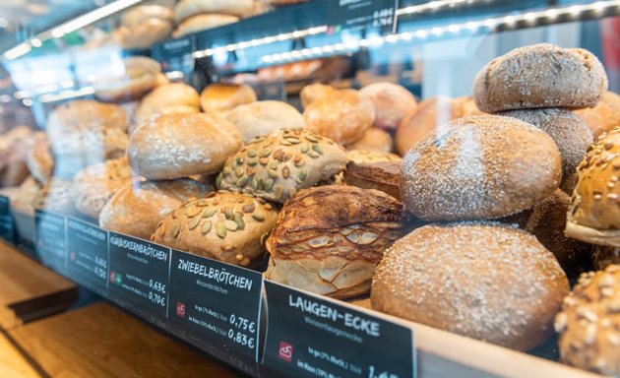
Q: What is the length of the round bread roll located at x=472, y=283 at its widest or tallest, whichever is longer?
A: close to 9.4 centimeters
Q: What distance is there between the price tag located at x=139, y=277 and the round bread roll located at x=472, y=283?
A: 24.8 centimeters
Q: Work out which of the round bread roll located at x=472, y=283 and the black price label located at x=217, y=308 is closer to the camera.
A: That would be the round bread roll.
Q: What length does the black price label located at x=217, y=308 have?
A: 9.0 centimeters end to end.
